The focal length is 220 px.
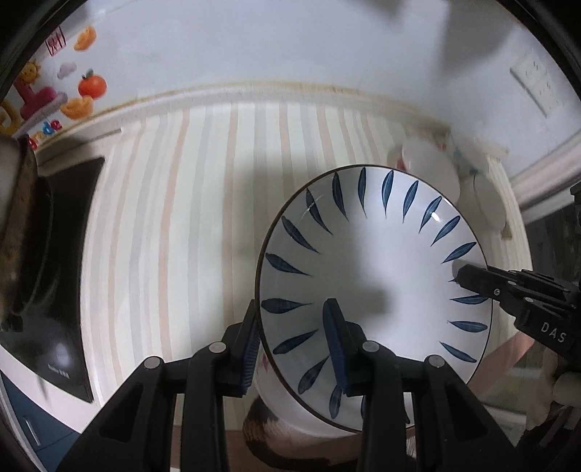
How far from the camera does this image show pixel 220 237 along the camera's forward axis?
9.94 inches

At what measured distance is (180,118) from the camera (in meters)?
0.287

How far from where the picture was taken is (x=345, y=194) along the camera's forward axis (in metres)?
0.144

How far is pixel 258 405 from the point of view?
0.209 meters

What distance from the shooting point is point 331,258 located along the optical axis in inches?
5.56

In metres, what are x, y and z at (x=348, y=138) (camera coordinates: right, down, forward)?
(0.090, -0.171, 0.316)

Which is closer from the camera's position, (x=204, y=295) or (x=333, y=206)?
(x=333, y=206)

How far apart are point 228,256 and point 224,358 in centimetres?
18.6

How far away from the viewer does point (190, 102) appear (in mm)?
277

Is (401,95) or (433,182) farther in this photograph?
(401,95)

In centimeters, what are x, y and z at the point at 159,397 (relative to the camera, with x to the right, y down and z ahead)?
(-4.3, 4.9, 5.1)

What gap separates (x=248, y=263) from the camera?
0.250 m

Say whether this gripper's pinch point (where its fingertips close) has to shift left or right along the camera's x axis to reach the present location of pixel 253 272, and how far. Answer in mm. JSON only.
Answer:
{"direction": "left", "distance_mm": 43}

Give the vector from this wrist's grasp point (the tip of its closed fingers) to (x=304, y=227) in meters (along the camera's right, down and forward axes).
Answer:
(0.008, -0.046, 0.001)

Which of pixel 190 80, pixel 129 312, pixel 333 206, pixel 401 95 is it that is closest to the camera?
pixel 333 206

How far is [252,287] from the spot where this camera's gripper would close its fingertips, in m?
0.122

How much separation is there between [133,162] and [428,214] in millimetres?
381

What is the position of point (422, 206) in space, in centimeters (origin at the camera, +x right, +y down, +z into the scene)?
(10.0, -3.2, 15.0)

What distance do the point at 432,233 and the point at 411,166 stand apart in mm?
155

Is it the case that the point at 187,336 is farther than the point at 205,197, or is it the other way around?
the point at 205,197

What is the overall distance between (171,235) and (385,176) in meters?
0.239

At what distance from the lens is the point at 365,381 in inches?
2.42

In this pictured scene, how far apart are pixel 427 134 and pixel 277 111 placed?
31.2 centimetres

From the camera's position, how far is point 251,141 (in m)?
0.290

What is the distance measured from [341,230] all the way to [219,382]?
0.380 feet

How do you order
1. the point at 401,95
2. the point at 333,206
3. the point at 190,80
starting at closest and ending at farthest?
the point at 333,206 → the point at 190,80 → the point at 401,95

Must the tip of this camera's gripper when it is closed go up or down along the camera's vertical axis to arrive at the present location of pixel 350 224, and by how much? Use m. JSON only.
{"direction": "up", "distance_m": 0.050}
